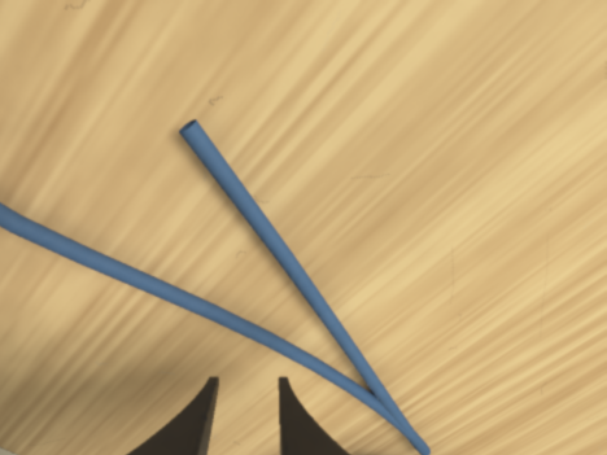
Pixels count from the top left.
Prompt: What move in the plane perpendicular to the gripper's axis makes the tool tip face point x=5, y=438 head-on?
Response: Left 12.5 cm; down 5.4 cm.

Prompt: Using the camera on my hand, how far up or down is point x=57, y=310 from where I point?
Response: Up 2.6 cm.

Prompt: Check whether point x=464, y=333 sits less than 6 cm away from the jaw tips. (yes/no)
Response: No.

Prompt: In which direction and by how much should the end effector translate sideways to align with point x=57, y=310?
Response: Left 7.7 cm.

